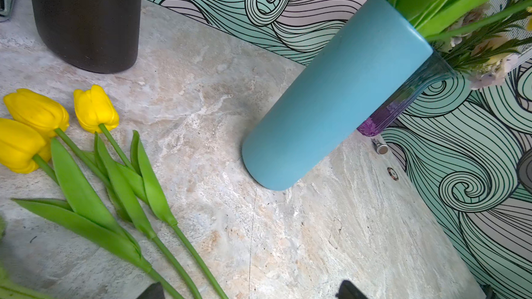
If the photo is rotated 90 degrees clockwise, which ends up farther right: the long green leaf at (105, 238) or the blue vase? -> the blue vase
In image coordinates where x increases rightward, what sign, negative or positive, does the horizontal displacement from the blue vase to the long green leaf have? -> negative
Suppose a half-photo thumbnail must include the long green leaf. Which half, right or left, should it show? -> left
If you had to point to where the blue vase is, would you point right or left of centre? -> right
